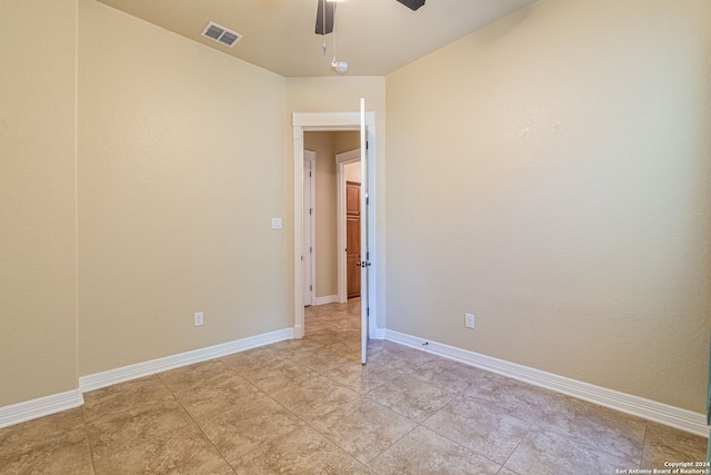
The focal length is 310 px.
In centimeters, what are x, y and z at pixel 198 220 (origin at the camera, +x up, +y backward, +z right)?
(16, -291, -150)

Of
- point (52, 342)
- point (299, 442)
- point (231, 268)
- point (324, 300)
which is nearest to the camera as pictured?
point (299, 442)

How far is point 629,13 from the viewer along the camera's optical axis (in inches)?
79.6

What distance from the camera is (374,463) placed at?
1583mm

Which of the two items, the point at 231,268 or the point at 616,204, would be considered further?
the point at 231,268

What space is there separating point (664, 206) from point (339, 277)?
4.23 metres

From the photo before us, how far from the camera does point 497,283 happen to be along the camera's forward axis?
8.77 feet

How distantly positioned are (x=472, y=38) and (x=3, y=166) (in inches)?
144

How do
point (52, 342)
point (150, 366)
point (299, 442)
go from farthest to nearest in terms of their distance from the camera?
1. point (150, 366)
2. point (52, 342)
3. point (299, 442)

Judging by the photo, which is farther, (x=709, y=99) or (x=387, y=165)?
(x=387, y=165)

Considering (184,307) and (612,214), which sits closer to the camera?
(612,214)

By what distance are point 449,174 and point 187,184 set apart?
2.49 meters

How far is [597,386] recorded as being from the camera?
85.3 inches

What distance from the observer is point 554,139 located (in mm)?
2344

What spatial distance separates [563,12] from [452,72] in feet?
3.00

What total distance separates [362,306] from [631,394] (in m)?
2.00

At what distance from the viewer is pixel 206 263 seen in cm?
297

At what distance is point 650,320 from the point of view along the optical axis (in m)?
1.99

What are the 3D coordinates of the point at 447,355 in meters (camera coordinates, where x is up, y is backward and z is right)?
(-1.16, -3.00, 0.90)

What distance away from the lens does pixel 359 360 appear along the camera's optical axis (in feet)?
9.55

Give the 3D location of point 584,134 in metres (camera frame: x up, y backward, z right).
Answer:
(0.75, -2.20, 1.65)

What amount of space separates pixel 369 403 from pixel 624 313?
6.09 ft

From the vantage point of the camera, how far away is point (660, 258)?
1949 mm
